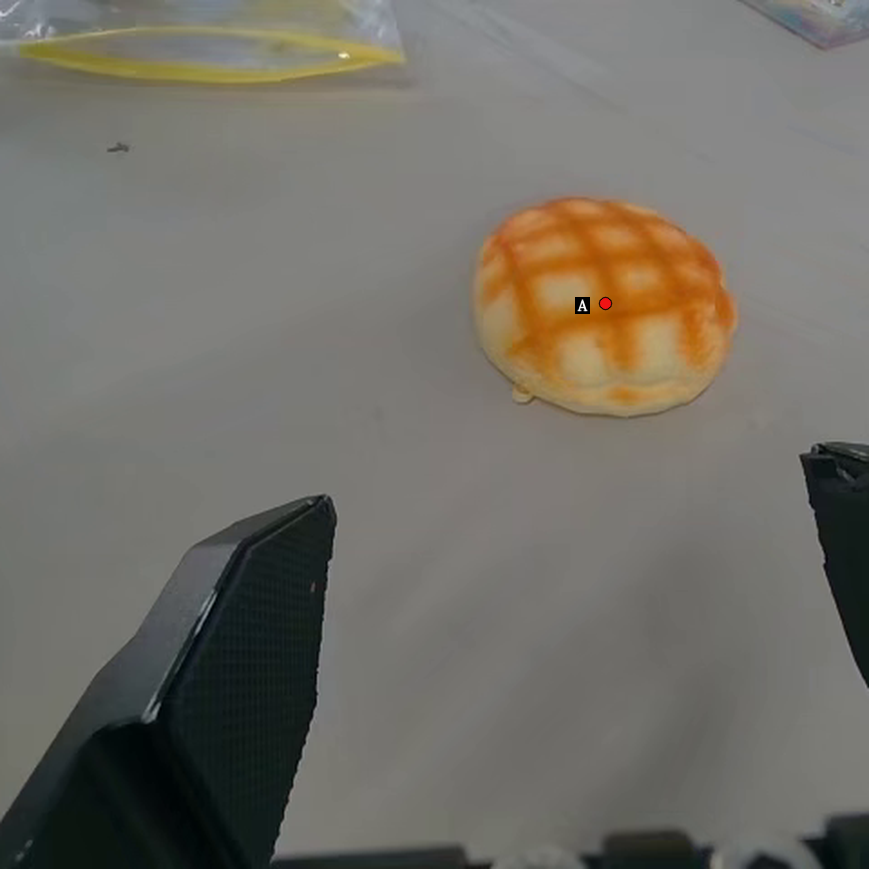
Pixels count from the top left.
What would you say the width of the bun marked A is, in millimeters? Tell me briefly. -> My estimate is 85 millimetres.
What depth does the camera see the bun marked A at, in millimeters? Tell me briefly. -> It's 211 millimetres away.
